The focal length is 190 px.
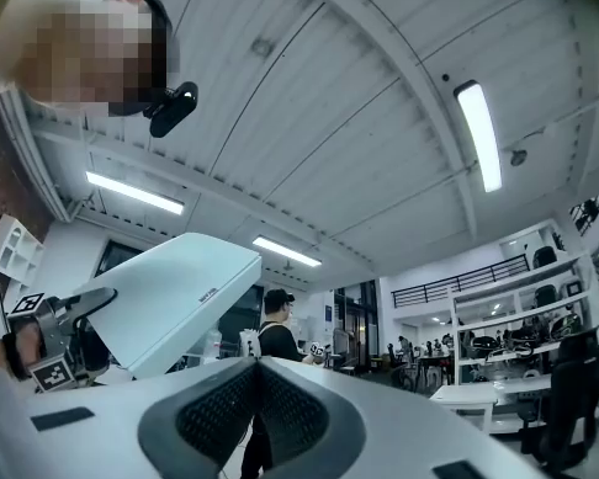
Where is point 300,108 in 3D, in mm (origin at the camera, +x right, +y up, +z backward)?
(44, 1112, -1479)

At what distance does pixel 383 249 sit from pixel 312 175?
2.10 meters

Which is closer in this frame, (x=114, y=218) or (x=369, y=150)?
(x=369, y=150)

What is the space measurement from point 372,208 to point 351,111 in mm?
1331

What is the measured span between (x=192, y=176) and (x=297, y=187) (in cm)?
122.9

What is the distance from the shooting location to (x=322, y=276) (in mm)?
4679

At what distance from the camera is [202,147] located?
5.620 ft

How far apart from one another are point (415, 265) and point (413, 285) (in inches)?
98.56

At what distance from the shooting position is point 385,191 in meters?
2.25

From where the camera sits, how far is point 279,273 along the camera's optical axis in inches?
181.62

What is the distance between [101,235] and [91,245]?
0.28 m

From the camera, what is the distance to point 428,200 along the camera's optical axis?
7.548 feet

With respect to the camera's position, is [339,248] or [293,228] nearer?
[293,228]

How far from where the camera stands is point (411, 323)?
556.0 cm

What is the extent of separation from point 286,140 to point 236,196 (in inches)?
35.30

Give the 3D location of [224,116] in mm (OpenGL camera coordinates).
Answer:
(-615, 1136, -1473)

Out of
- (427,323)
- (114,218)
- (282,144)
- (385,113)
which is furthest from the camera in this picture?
(427,323)

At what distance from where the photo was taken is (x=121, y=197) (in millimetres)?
2146

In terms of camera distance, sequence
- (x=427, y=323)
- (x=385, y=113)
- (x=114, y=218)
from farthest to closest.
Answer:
1. (x=427, y=323)
2. (x=114, y=218)
3. (x=385, y=113)

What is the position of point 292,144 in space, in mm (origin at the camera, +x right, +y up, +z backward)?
(-41, 928, -1776)

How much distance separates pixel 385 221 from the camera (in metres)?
2.73

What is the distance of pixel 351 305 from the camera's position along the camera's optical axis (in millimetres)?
5502

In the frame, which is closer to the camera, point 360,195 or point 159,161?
point 159,161
